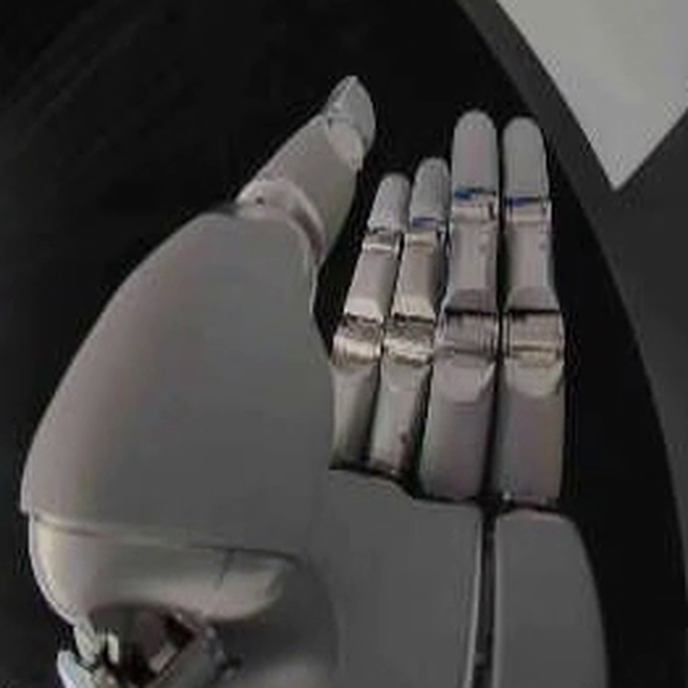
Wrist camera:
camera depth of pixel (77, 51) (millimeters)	825
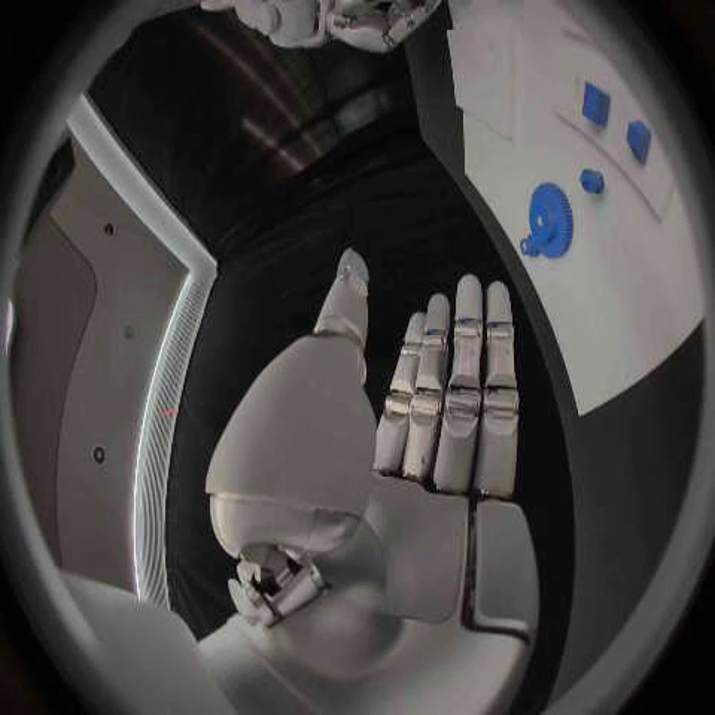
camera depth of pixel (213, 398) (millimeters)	1013
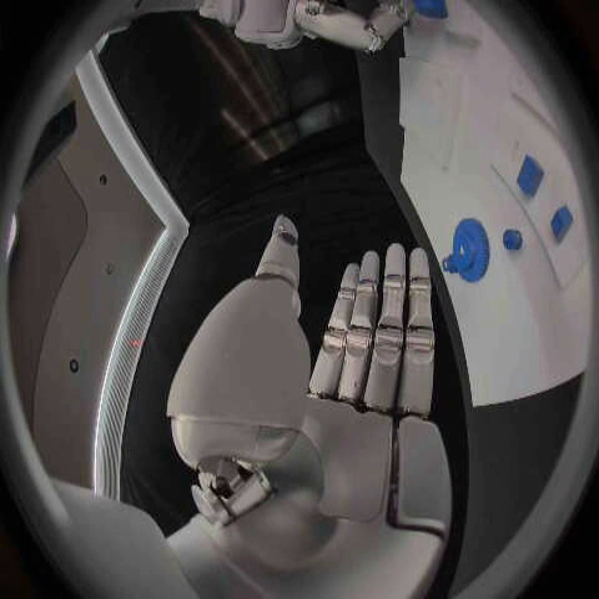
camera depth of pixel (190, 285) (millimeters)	1157
